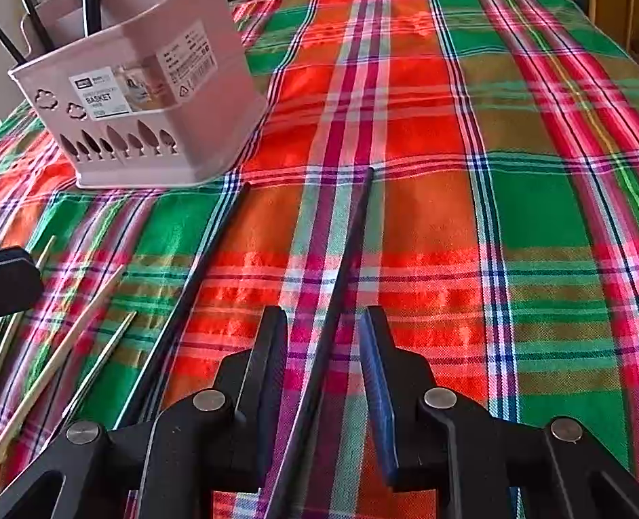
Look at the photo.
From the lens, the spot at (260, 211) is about 8 in away.
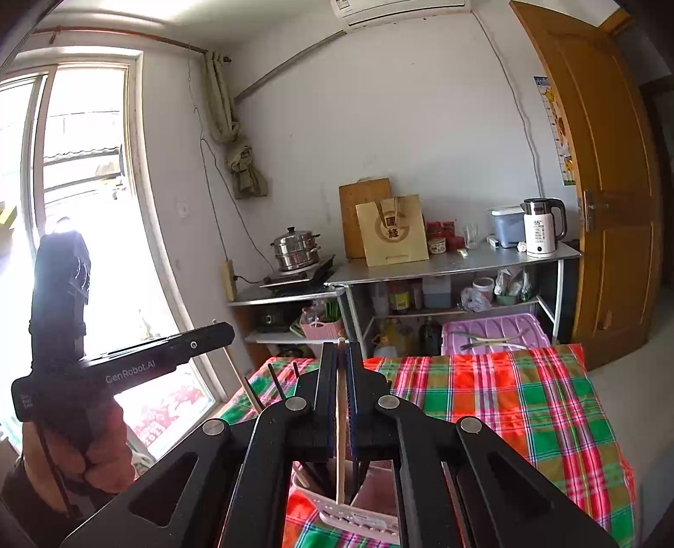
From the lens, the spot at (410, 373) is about 20 in away.
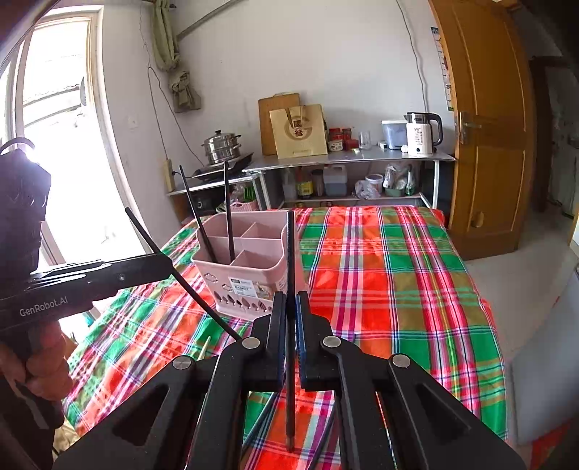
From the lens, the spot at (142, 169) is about 47 in away.
